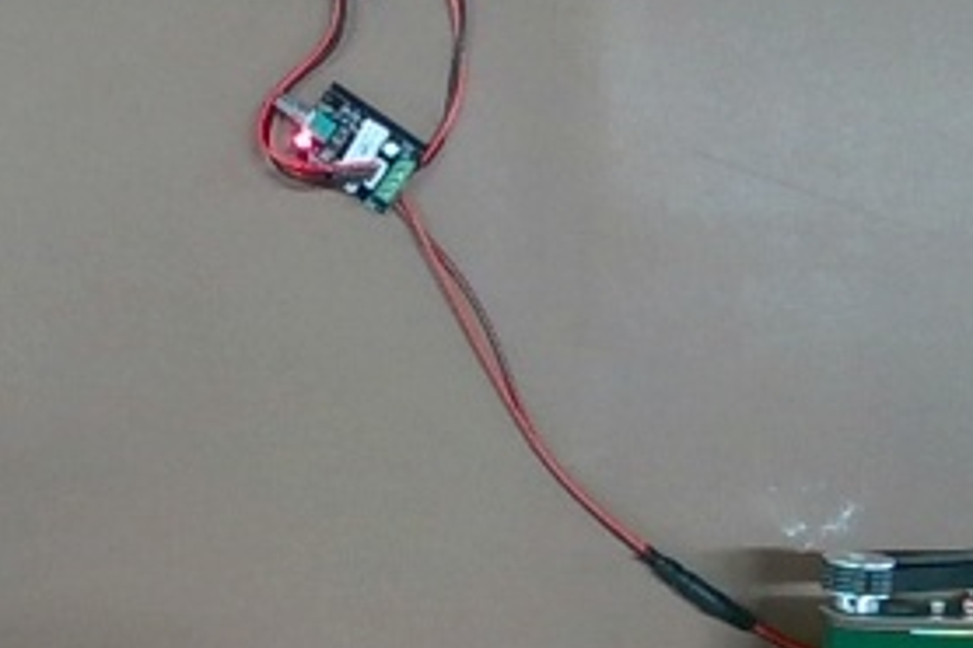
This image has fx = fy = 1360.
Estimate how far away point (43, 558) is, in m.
0.60
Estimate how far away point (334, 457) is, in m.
0.60
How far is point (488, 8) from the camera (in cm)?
57.8
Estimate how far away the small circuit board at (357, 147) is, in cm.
57.9
